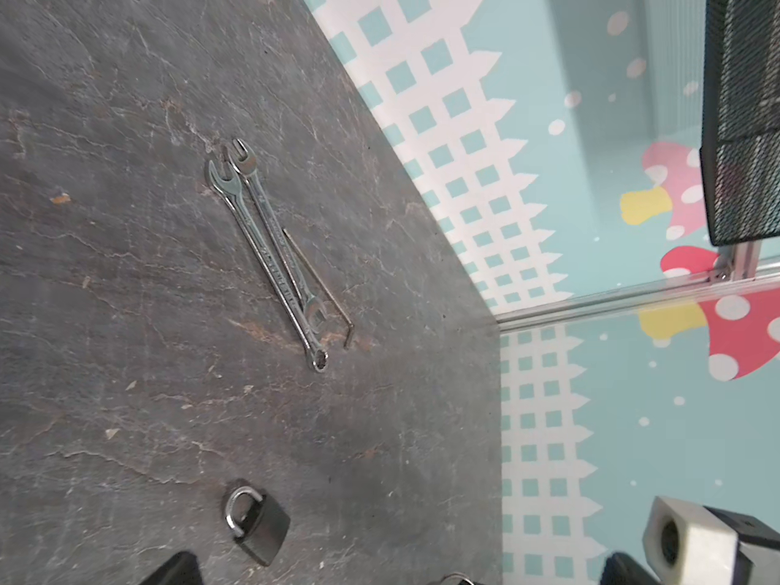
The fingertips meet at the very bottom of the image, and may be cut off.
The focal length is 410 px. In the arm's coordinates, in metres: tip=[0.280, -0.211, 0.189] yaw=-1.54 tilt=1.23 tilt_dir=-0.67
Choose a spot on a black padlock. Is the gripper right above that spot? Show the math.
Black padlock: at (260, 528)
Where the gripper would land: (26, 545)
Error right in the picture ≈ 0.121 m
Error up in the picture ≈ -0.001 m
Picture right, in the arm's axes = (cos(yaw), sin(yaw)) = (cos(-1.54), sin(-1.54)) = (0.031, -1.000)
Picture up, in the arm's axes = (-sin(yaw), cos(yaw)) = (1.000, 0.031)
Move = error right · picture right + error up · picture up = 0.121 · (0.031, -1.000) + (-0.001) · (1.000, 0.031) = (0.003, -0.121) m
Goal = tip + move = (0.280, -0.211) + (0.003, -0.121) = (0.283, -0.332) m
Length of the move = √(0.003² + (-0.121)²) = 0.121 m
Lined up (within 0.02 m)? 0.121 ≥ 0.02, so no
